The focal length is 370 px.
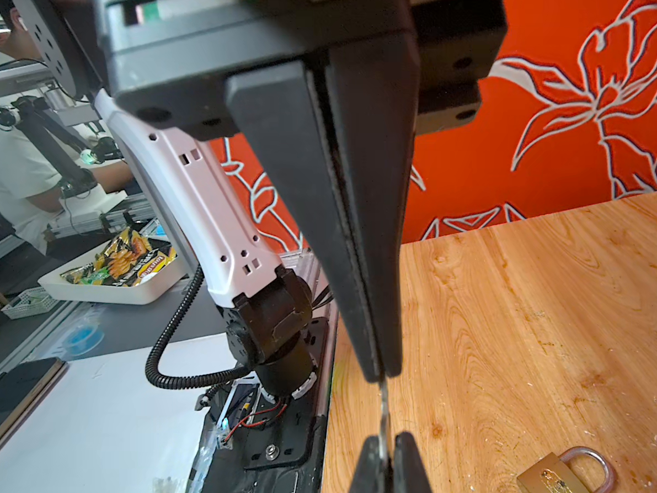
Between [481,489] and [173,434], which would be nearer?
[481,489]

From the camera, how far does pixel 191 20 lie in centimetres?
9.2

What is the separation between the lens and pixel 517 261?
52.6 cm

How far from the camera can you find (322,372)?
476 mm

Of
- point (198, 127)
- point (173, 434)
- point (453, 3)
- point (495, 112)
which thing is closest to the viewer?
point (453, 3)

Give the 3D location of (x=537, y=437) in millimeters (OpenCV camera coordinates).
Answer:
(196, 168, 323)

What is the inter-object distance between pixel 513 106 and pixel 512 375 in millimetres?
416

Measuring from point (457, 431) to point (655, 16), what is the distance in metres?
0.637

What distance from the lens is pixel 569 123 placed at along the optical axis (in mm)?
574

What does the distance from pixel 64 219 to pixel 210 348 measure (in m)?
0.948

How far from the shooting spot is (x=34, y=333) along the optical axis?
76.8 centimetres

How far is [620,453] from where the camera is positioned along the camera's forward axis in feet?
0.941

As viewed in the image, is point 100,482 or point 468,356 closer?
point 468,356

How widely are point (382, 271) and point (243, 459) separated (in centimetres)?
38.4

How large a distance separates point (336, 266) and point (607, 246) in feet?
1.875

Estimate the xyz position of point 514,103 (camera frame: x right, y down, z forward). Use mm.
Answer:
(311, -223, 572)

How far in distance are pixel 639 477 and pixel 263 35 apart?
15.55 inches

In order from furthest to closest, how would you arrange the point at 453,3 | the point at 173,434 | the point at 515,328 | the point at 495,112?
the point at 495,112 > the point at 173,434 > the point at 515,328 > the point at 453,3

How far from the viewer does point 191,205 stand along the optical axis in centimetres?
34.8

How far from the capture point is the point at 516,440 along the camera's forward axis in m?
0.327

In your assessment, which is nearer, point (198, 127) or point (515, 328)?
point (198, 127)

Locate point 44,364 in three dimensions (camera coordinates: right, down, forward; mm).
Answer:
(-425, 168, 652)

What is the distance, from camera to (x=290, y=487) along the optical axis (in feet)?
1.220
